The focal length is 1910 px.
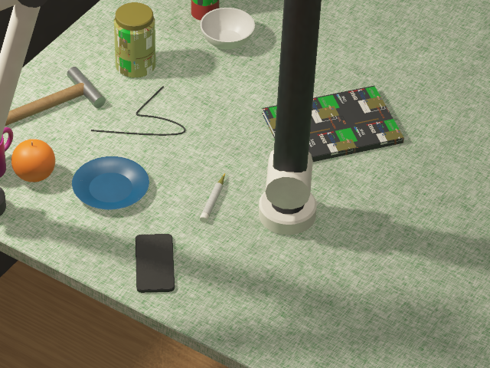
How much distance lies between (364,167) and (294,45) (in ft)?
1.625

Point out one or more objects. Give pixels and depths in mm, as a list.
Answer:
- bowl (227, 27): 3995 mm
- hammer (60, 97): 3804 mm

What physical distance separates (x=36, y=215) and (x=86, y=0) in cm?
100.0

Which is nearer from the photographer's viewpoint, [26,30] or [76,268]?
[26,30]

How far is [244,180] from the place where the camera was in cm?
367.3

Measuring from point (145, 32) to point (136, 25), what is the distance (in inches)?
1.06

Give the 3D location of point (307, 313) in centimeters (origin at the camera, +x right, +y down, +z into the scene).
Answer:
(11.2, 23.1, 342.8)

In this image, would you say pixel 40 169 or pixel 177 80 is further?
pixel 177 80

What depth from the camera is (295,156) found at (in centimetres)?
345.8

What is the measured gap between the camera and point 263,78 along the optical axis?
3892 millimetres

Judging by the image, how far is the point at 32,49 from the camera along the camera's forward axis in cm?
434.6

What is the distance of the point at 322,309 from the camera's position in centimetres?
343.5

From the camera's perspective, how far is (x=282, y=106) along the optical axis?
11.114 ft

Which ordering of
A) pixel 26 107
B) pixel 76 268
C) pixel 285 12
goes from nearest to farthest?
1. pixel 285 12
2. pixel 76 268
3. pixel 26 107

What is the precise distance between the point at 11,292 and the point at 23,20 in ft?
4.798

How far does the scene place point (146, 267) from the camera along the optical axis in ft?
11.448

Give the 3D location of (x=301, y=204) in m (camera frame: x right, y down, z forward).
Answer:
(0.104, 0.037, 3.520)

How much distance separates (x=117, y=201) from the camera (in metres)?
3.620
